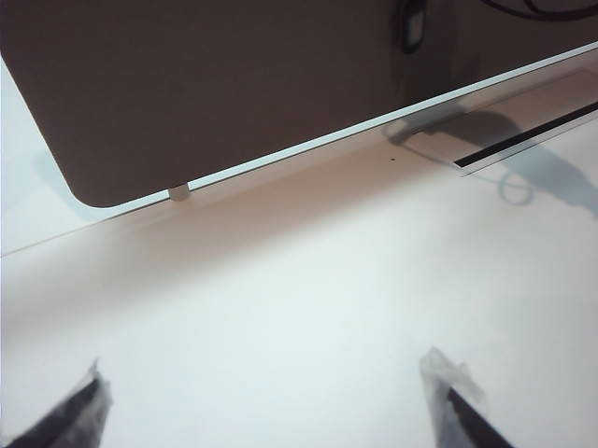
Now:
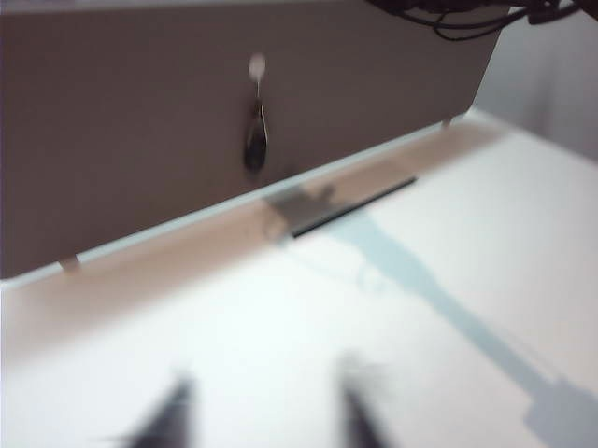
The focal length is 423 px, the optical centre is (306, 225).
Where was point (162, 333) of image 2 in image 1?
[287, 283]
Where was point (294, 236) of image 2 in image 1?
[461, 165]
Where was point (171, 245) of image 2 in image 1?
[296, 174]
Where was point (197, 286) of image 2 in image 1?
[331, 225]
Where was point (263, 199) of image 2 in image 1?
[409, 123]
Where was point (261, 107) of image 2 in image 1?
out of view
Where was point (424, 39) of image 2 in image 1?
out of view
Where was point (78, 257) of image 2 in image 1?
[190, 184]
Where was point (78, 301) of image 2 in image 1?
[186, 237]
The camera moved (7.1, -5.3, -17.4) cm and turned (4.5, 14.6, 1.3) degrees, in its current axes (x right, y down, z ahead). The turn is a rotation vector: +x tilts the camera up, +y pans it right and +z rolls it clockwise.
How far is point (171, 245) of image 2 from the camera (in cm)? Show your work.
In image 1: (296, 174)
Lens distortion: small
With the camera's turn undone = (296, 174) rotated by (-4.5, -14.6, -1.3) degrees = (185, 208)
Parallax in y = 208 - 245 = -37 px
Pixels from centre = 208 - 225 = -17 px
Depth = (focal length · move down - pixels from centre · move ahead) / parallax = (423 · (-5.3) - (-17) · (-17.4)) / (-37) = (-2241.9 - 295.8) / (-37) = -2537.7 / (-37) = 68.6 cm
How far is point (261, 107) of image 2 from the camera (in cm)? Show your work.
In image 1: out of view, so can't triangulate
Estimated depth ≈ 68.3 cm
